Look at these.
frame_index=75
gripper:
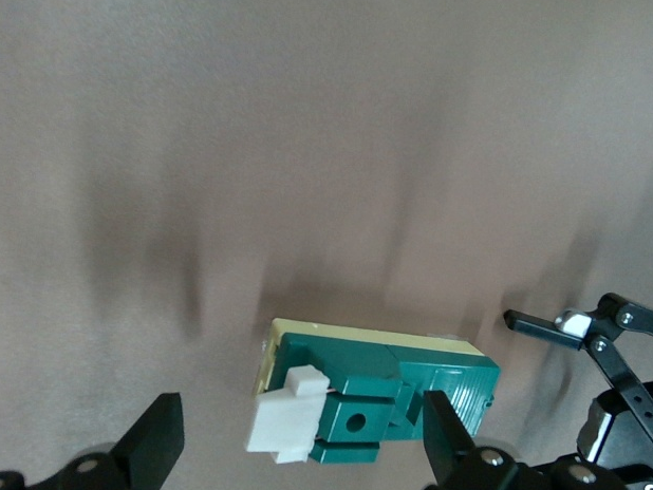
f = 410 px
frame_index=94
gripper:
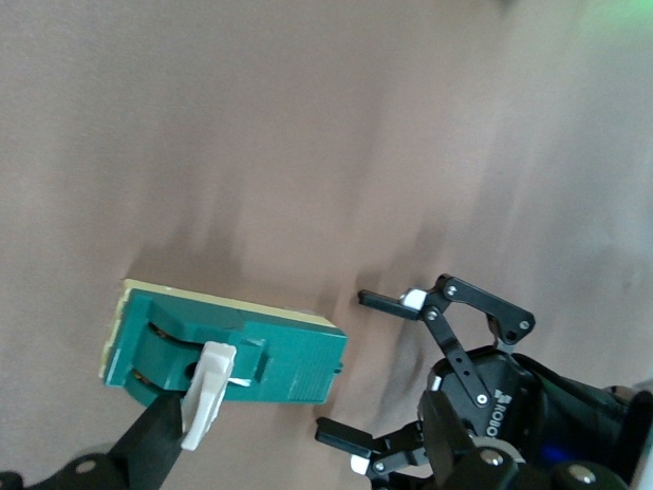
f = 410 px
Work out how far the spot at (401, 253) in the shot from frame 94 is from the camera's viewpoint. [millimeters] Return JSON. {"estimate_mm": 284}
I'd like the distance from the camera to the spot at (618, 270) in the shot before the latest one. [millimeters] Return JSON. {"estimate_mm": 271}
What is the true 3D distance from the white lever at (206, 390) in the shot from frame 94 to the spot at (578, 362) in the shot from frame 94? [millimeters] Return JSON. {"estimate_mm": 460}
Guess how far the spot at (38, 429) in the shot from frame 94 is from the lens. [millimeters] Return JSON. {"estimate_mm": 191}
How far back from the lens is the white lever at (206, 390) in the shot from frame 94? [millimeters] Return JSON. {"estimate_mm": 148}
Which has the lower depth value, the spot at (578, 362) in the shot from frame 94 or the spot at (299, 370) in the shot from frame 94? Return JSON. {"estimate": "spot at (299, 370) in the shot from frame 94"}
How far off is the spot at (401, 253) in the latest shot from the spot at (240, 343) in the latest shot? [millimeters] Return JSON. {"estimate_mm": 136}
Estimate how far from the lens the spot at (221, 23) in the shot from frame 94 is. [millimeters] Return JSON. {"estimate_mm": 193}
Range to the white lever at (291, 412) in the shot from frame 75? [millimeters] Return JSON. {"estimate_mm": 154}
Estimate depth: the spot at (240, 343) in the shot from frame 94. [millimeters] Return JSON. {"estimate_mm": 194}
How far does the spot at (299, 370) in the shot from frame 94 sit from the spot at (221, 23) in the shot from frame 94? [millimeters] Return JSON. {"estimate_mm": 178}
